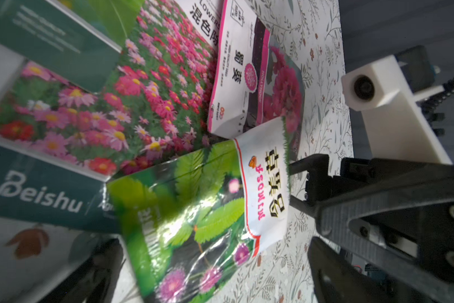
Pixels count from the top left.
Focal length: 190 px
**To push the pink-daisy packet at column 123, row 97 toward the green mimosa packet at column 199, row 220, should I put my hand on the right or left side of the pink-daisy packet at column 123, row 97, as seen from the camera?**
left

**Is nudging the pink-daisy packet at column 123, row 97 to the left in the camera frame the way to close the gap between it and the gripper?**
no

**With y measured upward from the image's bottom edge, which of the pink-daisy packet at column 123, row 97 or the green mimosa packet at column 199, row 220 comes first when sorting by y descending?**
the pink-daisy packet

